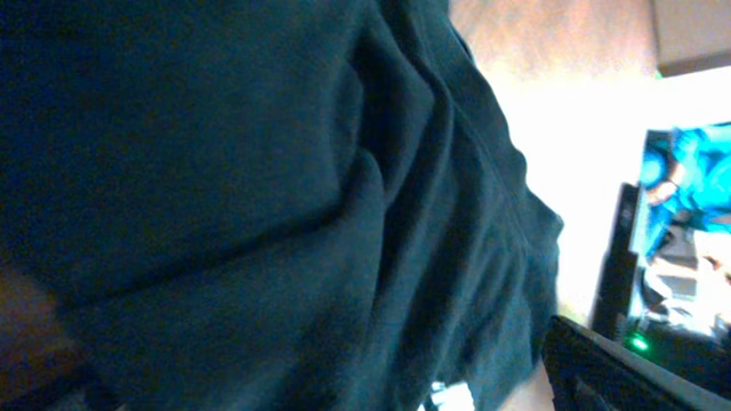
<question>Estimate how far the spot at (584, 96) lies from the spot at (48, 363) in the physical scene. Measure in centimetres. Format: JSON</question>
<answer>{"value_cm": 39.4}</answer>
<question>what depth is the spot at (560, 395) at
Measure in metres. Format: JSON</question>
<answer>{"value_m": 0.087}</answer>
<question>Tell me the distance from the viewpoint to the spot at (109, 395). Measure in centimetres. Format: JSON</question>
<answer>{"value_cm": 6.8}</answer>
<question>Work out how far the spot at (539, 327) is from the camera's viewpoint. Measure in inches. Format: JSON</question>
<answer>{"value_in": 10.0}</answer>
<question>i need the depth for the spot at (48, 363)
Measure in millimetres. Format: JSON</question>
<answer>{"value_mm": 78}</answer>
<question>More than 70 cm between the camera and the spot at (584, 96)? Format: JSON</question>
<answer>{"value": false}</answer>
